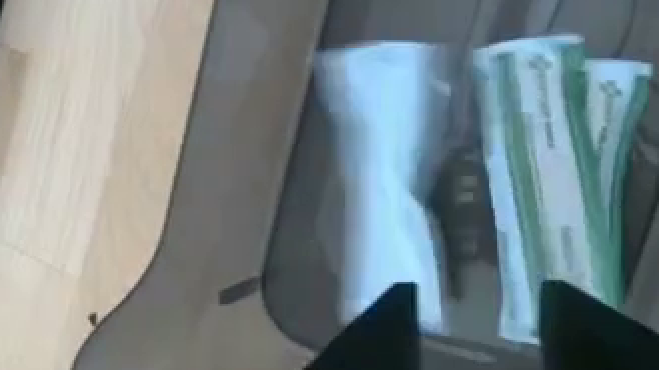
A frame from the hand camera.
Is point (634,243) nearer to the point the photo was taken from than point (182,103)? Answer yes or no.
Yes.
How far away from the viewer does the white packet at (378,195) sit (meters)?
Roughly 0.209 metres.
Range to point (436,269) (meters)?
Roughly 0.204 metres.
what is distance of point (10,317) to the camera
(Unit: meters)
Roughly 0.272 metres.
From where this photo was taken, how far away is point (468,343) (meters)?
Roughly 0.202 metres.
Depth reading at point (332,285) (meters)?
Roughly 0.220 metres.
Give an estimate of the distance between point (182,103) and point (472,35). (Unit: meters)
Roughly 0.104 metres.
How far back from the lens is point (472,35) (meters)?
Roughly 0.196 metres.
